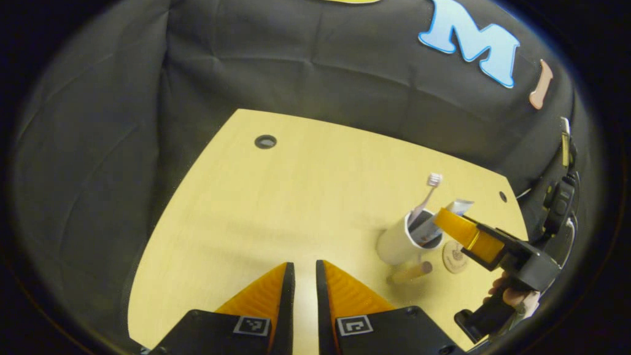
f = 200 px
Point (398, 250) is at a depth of 11.8 inches.
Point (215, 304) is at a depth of 9.2 inches.
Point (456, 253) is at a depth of 13.8 inches.
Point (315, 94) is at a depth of 23.9 inches.
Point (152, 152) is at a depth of 26.1 inches.
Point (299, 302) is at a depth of 10.4 inches.
